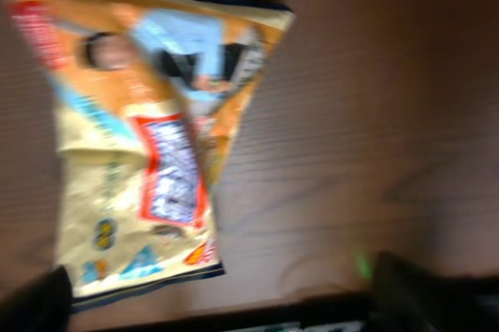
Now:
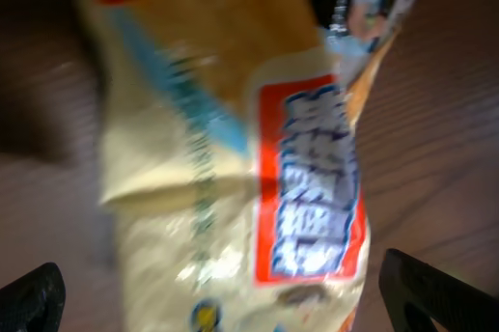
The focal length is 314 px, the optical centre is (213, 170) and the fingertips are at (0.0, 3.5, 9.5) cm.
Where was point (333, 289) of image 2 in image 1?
[187, 232]
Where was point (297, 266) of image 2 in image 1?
[165, 213]
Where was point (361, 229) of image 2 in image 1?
[203, 201]
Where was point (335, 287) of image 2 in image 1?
[188, 231]
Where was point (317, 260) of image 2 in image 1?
[178, 212]
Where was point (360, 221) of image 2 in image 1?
[202, 197]
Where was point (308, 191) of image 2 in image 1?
[176, 172]
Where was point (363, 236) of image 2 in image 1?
[205, 206]
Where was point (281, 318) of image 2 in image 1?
[151, 240]
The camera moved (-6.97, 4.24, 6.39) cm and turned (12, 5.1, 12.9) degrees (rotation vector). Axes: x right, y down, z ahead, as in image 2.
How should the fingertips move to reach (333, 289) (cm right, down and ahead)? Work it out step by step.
In image 1: (187, 232)
Lens distortion: small
With the camera's turn undone = (187, 232) rotated by (-12, -5.1, -12.9) degrees = (179, 313)
Disparity in x = 179 - 333 = -154 px
Pixels from centre = 179 - 213 = -34 px
Depth = (focal length * move right - pixels from centre * move ahead) / disparity = (314 * (-6.97) - (-34) * 6.39) / (-154) = (-2188.58 - (-217.26)) / (-154) = -1971.32 / (-154) = 12.8 cm
Right of the camera = (x - centre x) * depth / focal length = (333 - 213) * 12.8 / 314 = 4.9 cm
Down from the camera = (y - centre y) * depth / focal length = (289 - 170) * 12.8 / 314 = 4.9 cm
Offset = (right, down, depth) - fingertips = (4.9, 4.9, 12.8) - (0.0, 3.5, 9.5) = (4.9, 1.4, 3.3) cm
If I closed now, would that point be between the fingertips? no
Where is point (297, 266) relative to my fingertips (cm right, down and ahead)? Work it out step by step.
In image 1: (165, 213)
Lens distortion: small
With the camera's turn undone = (165, 213) rotated by (-12, -5.1, -12.9) degrees = (152, 298)
Disparity in x = 152 - 297 = -145 px
Pixels from centre = 152 - 213 = -61 px
Depth = (focal length * move right - pixels from centre * move ahead) / disparity = (314 * (-6.97) - (-61) * 6.39) / (-145) = (-2188.58 - (-389.79)) / (-145) = -1798.79 / (-145) = 12.4 cm
Right of the camera = (x - centre x) * depth / focal length = (297 - 213) * 12.4 / 314 = 3.3 cm
Down from the camera = (y - centre y) * depth / focal length = (266 - 170) * 12.4 / 314 = 3.8 cm
Offset = (right, down, depth) - fingertips = (3.3, 3.8, 12.4) - (0.0, 3.5, 9.5) = (3.3, 0.3, 2.9) cm
If I closed now, would that point be between the fingertips? no
